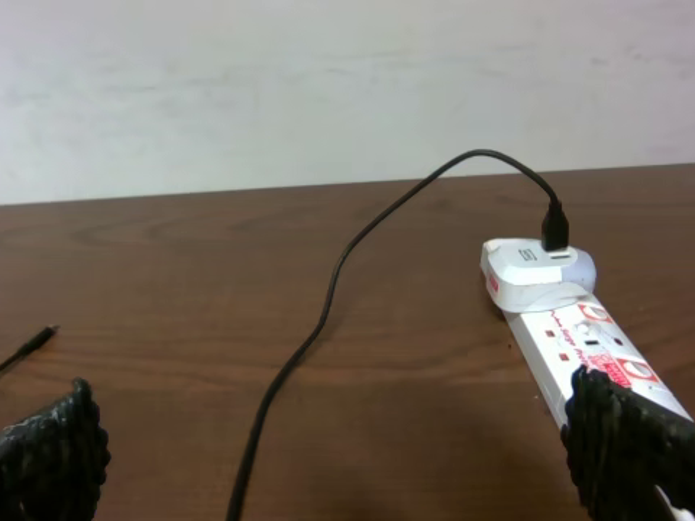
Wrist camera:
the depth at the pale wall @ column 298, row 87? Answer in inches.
About 21.3 inches from the camera.
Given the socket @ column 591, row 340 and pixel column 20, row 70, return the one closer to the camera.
It looks like the socket @ column 591, row 340 is nearer.
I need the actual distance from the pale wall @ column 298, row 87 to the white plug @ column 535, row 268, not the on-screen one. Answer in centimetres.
Around 35.1 centimetres.
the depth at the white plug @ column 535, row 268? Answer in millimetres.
Depth: 325 millimetres.
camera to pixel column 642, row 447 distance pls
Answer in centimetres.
7.7 centimetres from the camera.
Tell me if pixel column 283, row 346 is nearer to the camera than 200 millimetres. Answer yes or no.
No.
